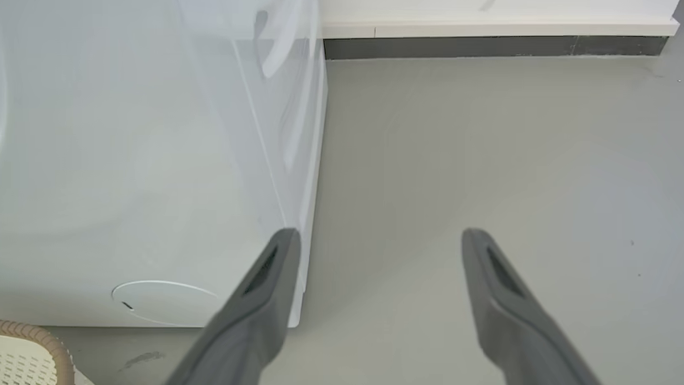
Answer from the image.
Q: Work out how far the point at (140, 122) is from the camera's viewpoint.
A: 23.8 cm
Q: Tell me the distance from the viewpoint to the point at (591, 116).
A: 69.8 cm
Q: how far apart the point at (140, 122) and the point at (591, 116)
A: 72.6 cm
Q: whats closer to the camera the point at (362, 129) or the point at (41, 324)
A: The point at (41, 324)
